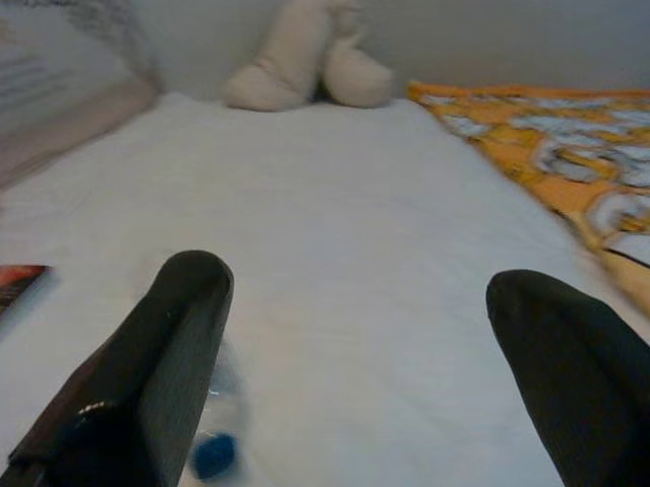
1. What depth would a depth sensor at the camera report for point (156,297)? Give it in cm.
7.8 centimetres
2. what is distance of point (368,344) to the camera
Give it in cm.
36.0 centimetres
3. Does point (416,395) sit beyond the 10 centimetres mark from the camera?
yes
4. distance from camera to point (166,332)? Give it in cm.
6.7 centimetres
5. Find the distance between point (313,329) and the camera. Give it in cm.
37.6 centimetres
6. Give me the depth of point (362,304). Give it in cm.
40.5 centimetres
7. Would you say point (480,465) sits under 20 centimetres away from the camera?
no
